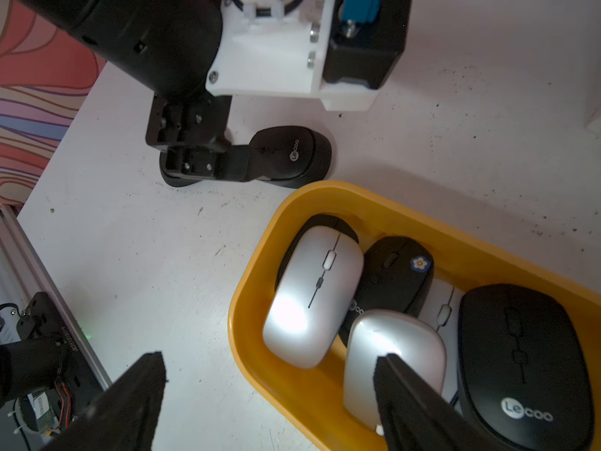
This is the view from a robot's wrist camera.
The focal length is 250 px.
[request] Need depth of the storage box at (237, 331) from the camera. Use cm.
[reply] That's 20.5 cm.
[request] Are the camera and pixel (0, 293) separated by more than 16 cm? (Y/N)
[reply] Y
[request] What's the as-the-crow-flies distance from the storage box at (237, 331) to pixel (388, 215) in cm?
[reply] Just about 15.0 cm.
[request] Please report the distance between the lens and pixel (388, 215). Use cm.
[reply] It's roughly 20.3 cm from the lens.
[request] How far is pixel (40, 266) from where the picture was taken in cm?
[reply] About 36.7 cm from the camera.
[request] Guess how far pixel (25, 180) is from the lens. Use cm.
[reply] About 42.1 cm from the camera.
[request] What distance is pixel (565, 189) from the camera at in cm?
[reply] It's 22.6 cm away.
